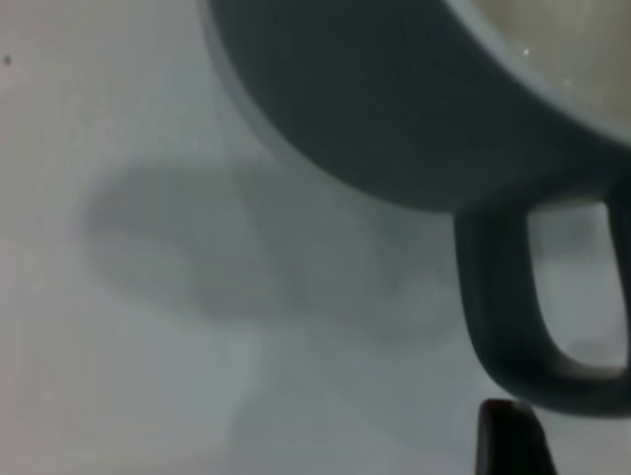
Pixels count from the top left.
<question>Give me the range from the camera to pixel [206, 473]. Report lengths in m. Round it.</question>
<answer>approximately 0.16 metres</answer>
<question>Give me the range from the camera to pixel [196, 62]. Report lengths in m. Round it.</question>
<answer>approximately 0.15 metres</answer>
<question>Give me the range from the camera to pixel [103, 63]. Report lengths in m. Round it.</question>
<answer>approximately 0.15 metres</answer>
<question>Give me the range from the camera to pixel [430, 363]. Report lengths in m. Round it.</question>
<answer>approximately 0.17 metres</answer>
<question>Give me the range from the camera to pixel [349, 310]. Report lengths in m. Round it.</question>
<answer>approximately 0.16 metres</answer>
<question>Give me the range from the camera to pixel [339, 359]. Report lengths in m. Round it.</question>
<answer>approximately 0.16 metres</answer>
